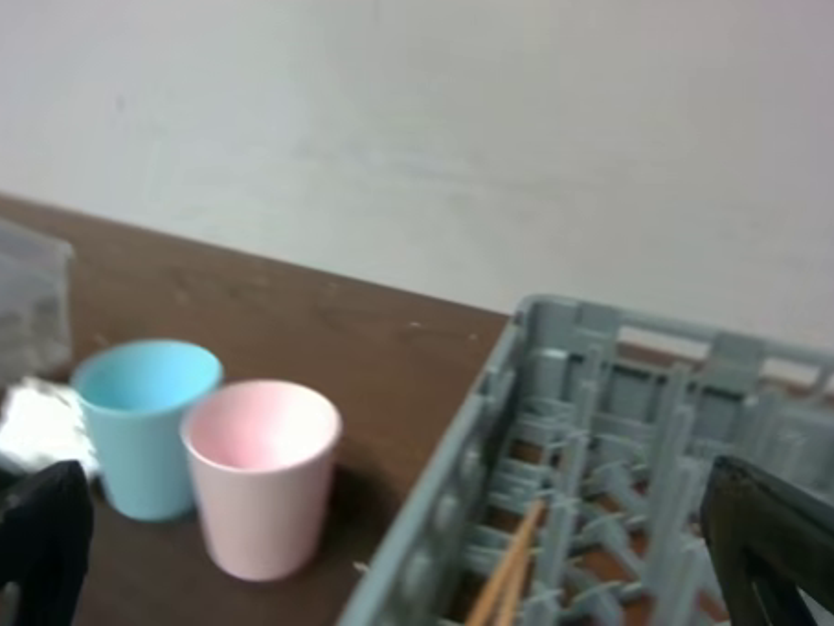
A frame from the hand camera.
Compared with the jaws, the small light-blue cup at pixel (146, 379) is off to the left.
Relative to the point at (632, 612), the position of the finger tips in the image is higher.
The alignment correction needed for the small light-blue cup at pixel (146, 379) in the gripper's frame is 16 cm to the left and 13 cm down.
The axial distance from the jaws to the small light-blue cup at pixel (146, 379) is 23 cm.
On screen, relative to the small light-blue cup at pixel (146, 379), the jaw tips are lower.
